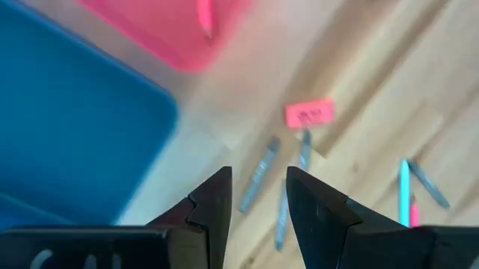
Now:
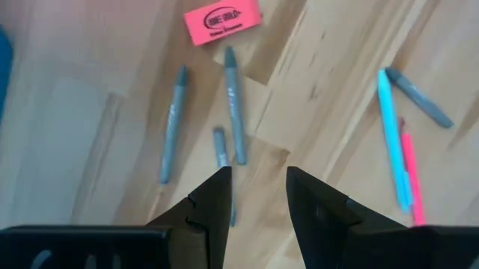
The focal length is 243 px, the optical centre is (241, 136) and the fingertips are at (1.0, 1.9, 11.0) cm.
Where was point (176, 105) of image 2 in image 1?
[265, 162]
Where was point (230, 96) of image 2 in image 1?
[302, 163]
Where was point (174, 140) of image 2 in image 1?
[258, 186]
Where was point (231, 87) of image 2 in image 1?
[303, 156]
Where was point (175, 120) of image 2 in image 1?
[262, 172]
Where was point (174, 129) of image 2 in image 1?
[260, 179]
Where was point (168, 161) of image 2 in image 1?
[250, 198]
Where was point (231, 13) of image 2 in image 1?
[316, 111]
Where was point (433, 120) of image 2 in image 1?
[436, 201]
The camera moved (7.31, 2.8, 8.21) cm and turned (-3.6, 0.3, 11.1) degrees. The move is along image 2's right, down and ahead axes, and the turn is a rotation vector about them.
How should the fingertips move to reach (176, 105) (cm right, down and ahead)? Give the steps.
In image 1: (265, 162)
Lens distortion: small
Corrected for the turn = (265, 162) rotated by (3.6, -0.3, -11.1) degrees = (267, 142)
Shift in x = 267 - 176 = 91 px
Pixels from centre = 267 - 241 = 26 px
Depth = (focal length * move right - pixels from centre * move ahead) / shift = (243 * 7.31 - 26 * 8.21) / 91 = (1776.33 - 213.46) / 91 = 1562.87 / 91 = 17.2 cm
Right of the camera = (x - centre x) * depth / focal length = (176 - 241) * 17.2 / 243 = -4.6 cm
Down from the camera = (y - centre y) * depth / focal length = (105 - 136) * 17.2 / 243 = -2.2 cm
From the fingertips = (right, down, depth) - fingertips = (-4.6, -2.2, 17.2) - (1.0, 1.9, 11.0) = (-5.6, -4.1, 6.2) cm
Between the fingers? no
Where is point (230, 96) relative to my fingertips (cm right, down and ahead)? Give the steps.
In image 1: (302, 163)
Lens distortion: small
Corrected for the turn = (302, 163) rotated by (3.6, -0.3, -11.1) degrees = (303, 136)
Shift in x = 303 - 230 = 73 px
Pixels from centre = 303 - 241 = 62 px
Depth = (focal length * move right - pixels from centre * move ahead) / shift = (243 * 7.31 - 62 * 8.21) / 73 = (1776.33 - 509.02) / 73 = 1267.31 / 73 = 17.4 cm
Right of the camera = (x - centre x) * depth / focal length = (230 - 241) * 17.4 / 243 = -0.8 cm
Down from the camera = (y - centre y) * depth / focal length = (96 - 136) * 17.4 / 243 = -2.9 cm
From the fingertips = (right, down, depth) - fingertips = (-0.8, -2.9, 17.4) - (1.0, 1.9, 11.0) = (-1.8, -4.8, 6.4) cm
Between the fingers? no
